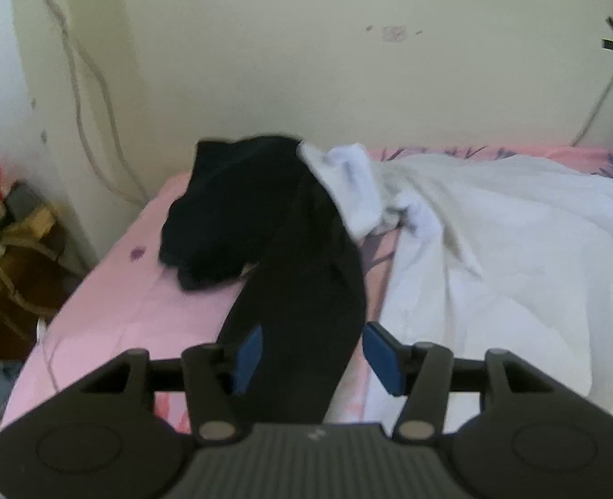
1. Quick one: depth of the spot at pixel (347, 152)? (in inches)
15 inches
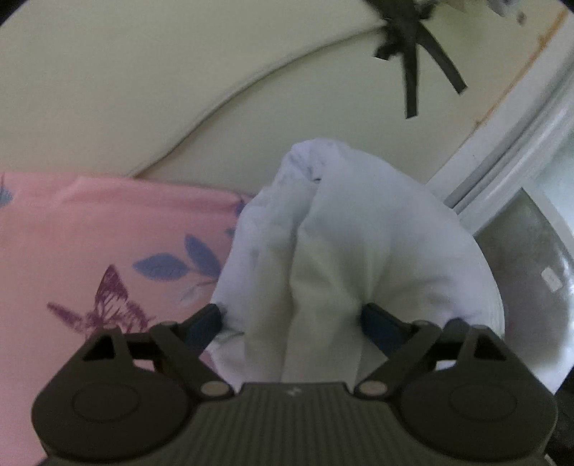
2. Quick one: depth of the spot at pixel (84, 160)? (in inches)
6 inches
